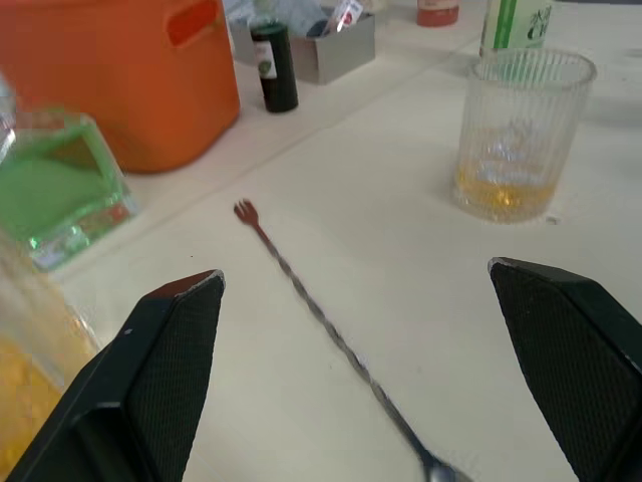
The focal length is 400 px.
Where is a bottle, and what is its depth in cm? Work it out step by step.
Pixel: (271, 39)
Edge pixels: (256, 59), (290, 52)
Size in pixels = sqrt((290 - 256)^2 + (59 - 52)^2) = 35 px
Real size: about 3.4 cm
Depth = focal length * real size / size in pixels = 400 * 3.4 / 35 = 38.9 cm
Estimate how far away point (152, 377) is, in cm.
6.3
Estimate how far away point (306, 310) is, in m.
0.237
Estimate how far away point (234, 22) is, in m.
0.524
